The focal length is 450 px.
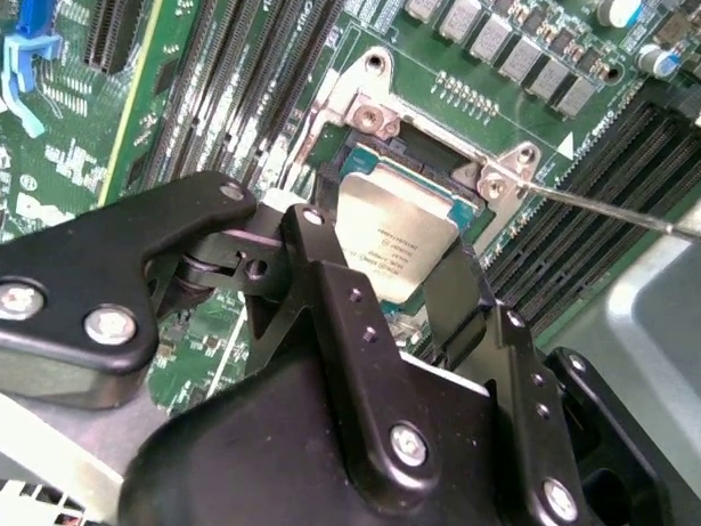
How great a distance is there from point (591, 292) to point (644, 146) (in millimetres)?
59

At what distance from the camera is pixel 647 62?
4.89 inches

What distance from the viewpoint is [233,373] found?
0.654 ft

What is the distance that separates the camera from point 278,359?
0.075 meters

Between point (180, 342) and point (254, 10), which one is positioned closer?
point (254, 10)

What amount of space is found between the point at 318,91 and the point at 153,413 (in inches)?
3.95

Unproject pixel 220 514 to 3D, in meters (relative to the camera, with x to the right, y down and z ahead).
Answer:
(-0.014, 0.028, 0.050)

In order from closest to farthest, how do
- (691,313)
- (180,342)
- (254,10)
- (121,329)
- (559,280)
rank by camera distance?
1. (121,329)
2. (254,10)
3. (691,313)
4. (559,280)
5. (180,342)

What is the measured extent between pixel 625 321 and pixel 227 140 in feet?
0.503

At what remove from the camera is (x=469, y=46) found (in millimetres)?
121

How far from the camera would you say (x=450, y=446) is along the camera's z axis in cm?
7.5

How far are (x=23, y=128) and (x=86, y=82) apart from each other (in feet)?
0.089

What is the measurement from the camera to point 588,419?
10.4cm

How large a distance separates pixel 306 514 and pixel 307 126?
110 mm

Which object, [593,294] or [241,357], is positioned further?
[241,357]

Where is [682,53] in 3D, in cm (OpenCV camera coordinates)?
(9.3, -5.9, 12.4)

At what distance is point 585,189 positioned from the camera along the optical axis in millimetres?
148

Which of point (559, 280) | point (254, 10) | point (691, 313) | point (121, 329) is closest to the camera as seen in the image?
point (121, 329)

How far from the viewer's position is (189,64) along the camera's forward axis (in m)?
0.126

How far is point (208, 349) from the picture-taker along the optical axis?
0.627 feet

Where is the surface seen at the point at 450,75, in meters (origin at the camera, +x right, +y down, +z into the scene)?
(0.029, -0.054, 0.129)

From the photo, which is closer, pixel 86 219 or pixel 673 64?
pixel 86 219
